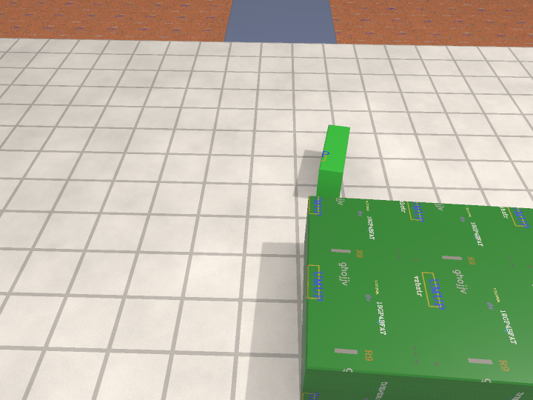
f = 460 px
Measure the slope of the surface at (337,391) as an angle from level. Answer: about 90°
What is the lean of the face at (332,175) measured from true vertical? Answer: about 1°
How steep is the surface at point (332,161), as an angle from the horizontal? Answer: about 0°
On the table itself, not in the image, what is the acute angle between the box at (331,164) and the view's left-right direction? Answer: about 78°
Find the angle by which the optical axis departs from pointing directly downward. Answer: about 47°
